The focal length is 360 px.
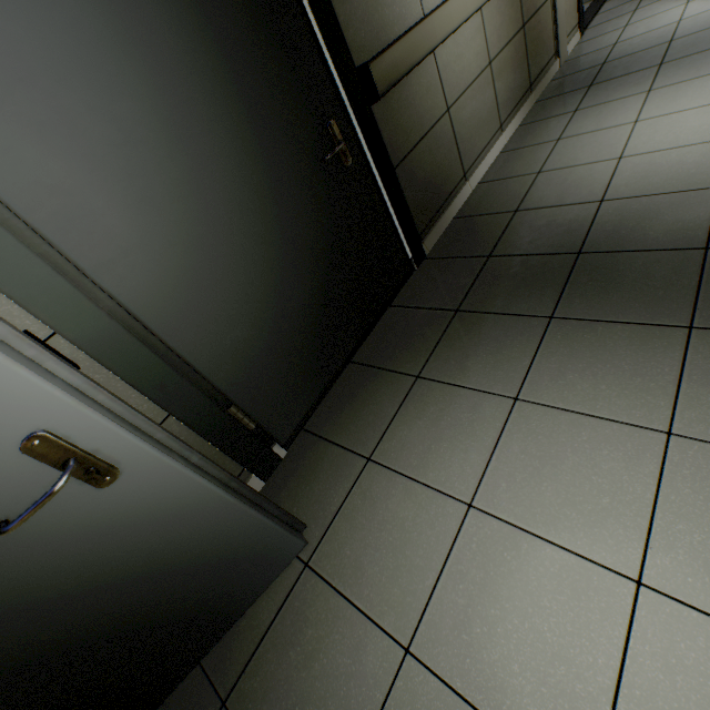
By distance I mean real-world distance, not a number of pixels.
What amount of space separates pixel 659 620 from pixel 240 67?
2.32 metres

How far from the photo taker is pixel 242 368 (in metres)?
1.66

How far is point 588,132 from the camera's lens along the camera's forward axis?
275cm

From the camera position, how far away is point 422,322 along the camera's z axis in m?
2.14

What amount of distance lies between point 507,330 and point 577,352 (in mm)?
342

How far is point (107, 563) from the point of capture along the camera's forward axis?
1.01 m

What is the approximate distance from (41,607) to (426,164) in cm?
286

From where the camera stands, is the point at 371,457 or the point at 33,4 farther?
the point at 371,457

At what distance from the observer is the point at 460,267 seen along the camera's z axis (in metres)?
2.33

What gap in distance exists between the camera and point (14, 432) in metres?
0.79

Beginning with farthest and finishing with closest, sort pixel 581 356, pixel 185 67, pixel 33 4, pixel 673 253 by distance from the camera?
pixel 673 253 > pixel 581 356 > pixel 185 67 > pixel 33 4

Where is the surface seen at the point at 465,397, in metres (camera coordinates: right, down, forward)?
(0.51, 0.20, 1.65)

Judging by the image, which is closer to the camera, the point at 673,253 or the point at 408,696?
the point at 408,696

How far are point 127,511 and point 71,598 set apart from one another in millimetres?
282

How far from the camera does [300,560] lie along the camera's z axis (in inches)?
58.3

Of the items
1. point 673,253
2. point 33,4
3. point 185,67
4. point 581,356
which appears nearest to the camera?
point 33,4

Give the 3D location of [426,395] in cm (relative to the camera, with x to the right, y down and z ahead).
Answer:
(35, 20, 176)

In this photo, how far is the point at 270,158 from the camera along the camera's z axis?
5.26 feet

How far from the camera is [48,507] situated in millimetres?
877

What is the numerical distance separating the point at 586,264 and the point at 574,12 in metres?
4.33

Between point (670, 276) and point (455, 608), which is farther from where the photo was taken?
point (670, 276)

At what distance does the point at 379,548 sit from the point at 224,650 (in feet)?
2.37

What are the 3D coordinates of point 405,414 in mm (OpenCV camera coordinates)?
(247, 291, 1740)
